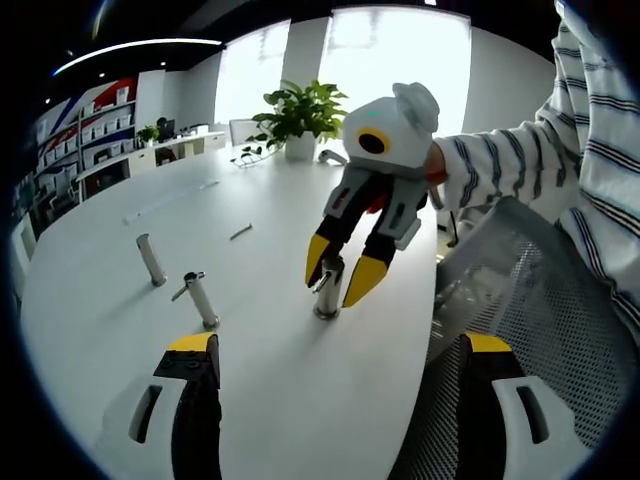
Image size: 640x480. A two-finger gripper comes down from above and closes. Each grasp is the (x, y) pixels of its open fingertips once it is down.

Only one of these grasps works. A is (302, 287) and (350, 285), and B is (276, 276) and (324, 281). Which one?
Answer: A

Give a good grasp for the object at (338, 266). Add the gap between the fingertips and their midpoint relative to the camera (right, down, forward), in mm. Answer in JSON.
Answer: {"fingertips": [[304, 282], [352, 288]], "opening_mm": 45, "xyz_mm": [-6, 38, 195]}

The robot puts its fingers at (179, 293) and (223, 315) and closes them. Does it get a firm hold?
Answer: Yes

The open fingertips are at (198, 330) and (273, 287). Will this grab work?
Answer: No

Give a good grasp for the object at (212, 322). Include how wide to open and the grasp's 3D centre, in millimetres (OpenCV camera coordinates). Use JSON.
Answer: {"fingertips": [[190, 326], [204, 286]], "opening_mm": 48, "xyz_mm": [-121, 53, 153]}

